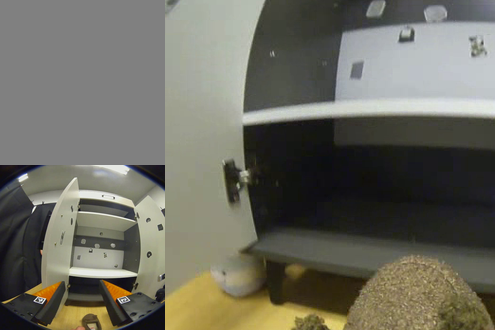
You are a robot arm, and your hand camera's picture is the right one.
How much is the distance from the point at <467, 171> to the shoe cabinet at <445, 105> in cm?

29.4 cm

Give me the difference in range between the point at <387, 202> and the point at <442, 236>, the first being farther. Report lengths in cm.

18.7 cm

Report the point-to-point distance between the point at <273, 183> and the point at <282, 259>. Report lengths in cm.

14.4 cm

